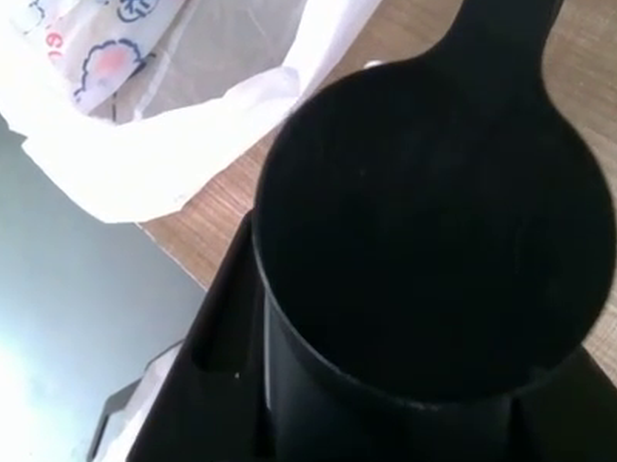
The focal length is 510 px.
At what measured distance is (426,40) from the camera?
292mm

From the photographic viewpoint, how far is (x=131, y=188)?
317 mm

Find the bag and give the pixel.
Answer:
[162, 93]

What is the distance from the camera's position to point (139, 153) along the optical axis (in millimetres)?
287

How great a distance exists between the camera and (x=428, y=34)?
0.29 metres

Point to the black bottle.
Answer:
(440, 245)
